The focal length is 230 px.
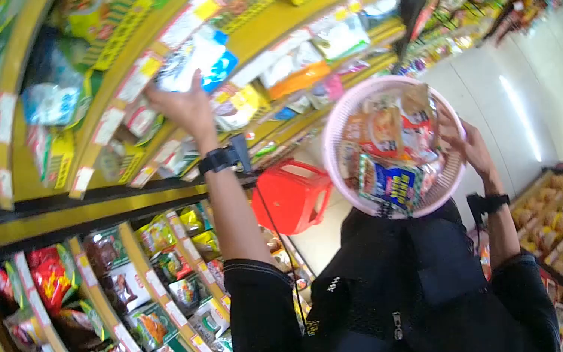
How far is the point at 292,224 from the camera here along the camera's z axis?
105.6cm

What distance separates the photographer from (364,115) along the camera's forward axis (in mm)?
500

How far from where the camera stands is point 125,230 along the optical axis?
617 mm

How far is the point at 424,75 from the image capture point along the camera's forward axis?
3.491 ft

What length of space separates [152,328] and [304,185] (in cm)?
83.1

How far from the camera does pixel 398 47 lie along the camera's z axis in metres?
0.644

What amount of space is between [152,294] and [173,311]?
0.083 meters

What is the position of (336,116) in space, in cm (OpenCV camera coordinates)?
(12.2, -13.4, 49.9)

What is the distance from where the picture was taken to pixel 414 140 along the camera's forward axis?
0.412 meters

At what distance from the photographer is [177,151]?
2.252 ft

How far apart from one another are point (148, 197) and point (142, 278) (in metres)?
0.486

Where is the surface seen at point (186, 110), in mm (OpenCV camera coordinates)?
(-165, -113, 363)

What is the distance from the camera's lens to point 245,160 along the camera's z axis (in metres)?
0.416

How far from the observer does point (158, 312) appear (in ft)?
1.737

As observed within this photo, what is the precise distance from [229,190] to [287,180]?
67.8cm

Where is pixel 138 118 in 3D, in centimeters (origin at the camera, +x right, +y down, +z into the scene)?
(-32.2, -13.2, 43.6)
